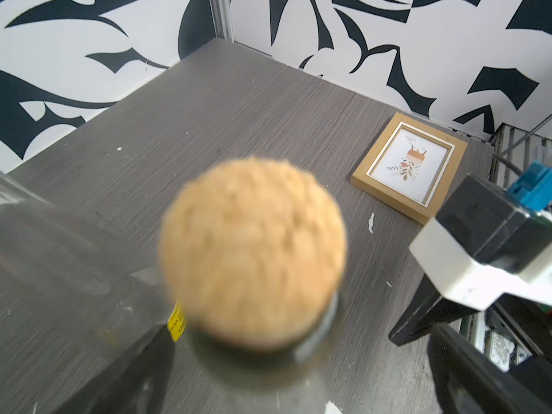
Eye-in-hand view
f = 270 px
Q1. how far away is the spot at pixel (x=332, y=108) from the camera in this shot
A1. 0.557 meters

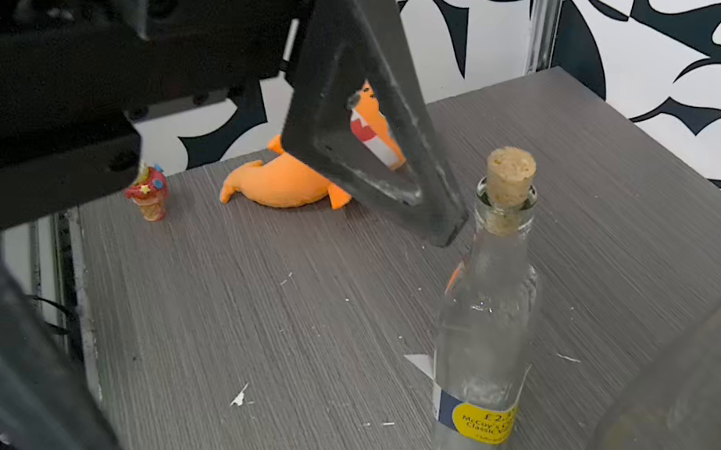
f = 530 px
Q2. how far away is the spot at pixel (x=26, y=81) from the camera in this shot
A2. 0.139 meters

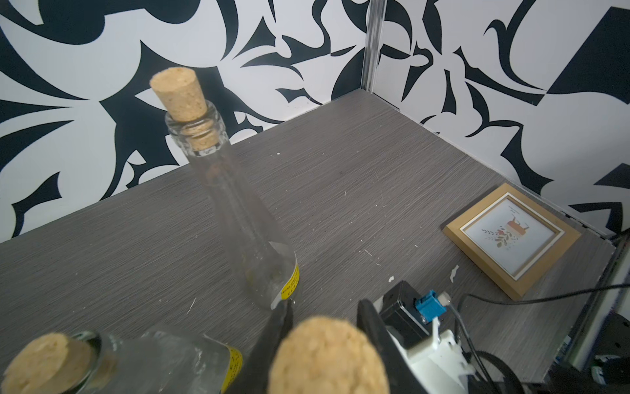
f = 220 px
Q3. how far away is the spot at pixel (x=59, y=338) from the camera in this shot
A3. 0.102 meters

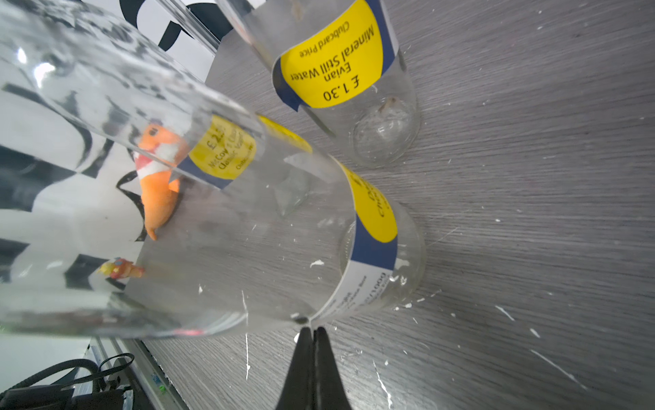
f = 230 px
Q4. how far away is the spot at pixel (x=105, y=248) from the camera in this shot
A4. 0.063 meters

